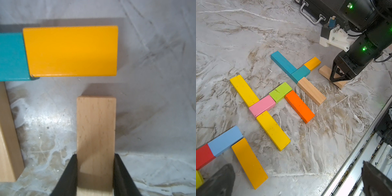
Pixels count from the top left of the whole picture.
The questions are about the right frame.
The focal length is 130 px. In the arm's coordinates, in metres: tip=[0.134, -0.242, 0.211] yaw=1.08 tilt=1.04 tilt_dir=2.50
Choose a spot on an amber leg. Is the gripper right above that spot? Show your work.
Amber leg: pixel (249, 162)
Going straight down, the gripper lands at: (273, 177)
Gap right in the image ≈ -0.049 m
Gap up in the image ≈ 0.022 m
Image right, in the arm's axes = (cos(yaw), sin(yaw)) = (cos(1.08), sin(1.08)) = (0.471, 0.882)
Image up, in the arm's axes = (-sin(yaw), cos(yaw)) = (-0.882, 0.471)
Move = gap right · image right + gap up · image up = -0.049 · (0.471, 0.882) + 0.022 · (-0.882, 0.471) = (-0.042, -0.033) m
Target = tip + move = (0.134, -0.242) + (-0.042, -0.033) = (0.092, -0.275) m
Length of the move = √((-0.042)² + (-0.033)²) = 0.053 m
Lined up (within 0.02 m)? 0.053 ≥ 0.02, so no
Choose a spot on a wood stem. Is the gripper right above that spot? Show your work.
Wood stem: pixel (312, 91)
Going straight down, the gripper lands at: (273, 177)
Gap right in the image ≈ 0.088 m
Gap up in the image ≈ 0.198 m
Image right, in the arm's axes = (cos(yaw), sin(yaw)) = (cos(1.08), sin(1.08)) = (0.471, 0.882)
Image up, in the arm's axes = (-sin(yaw), cos(yaw)) = (-0.882, 0.471)
Move = gap right · image right + gap up · image up = 0.088 · (0.471, 0.882) + 0.198 · (-0.882, 0.471) = (-0.133, 0.171) m
Target = tip + move = (0.134, -0.242) + (-0.133, 0.171) = (0.001, -0.071) m
Length of the move = √((-0.133)² + 0.171²) = 0.217 m
Lined up (within 0.02 m)? 0.217 ≥ 0.02, so no
